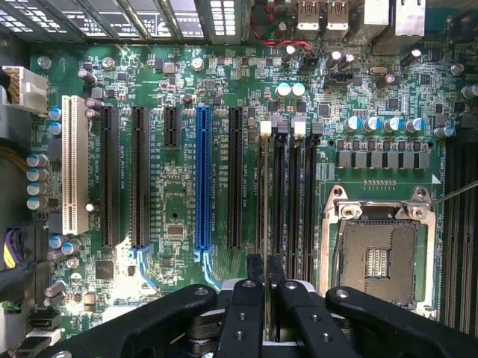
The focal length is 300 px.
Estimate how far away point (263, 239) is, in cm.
19.3
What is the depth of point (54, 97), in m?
0.19
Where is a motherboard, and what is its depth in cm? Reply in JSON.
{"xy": [211, 156], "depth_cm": 19.2}
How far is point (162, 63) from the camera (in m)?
0.19
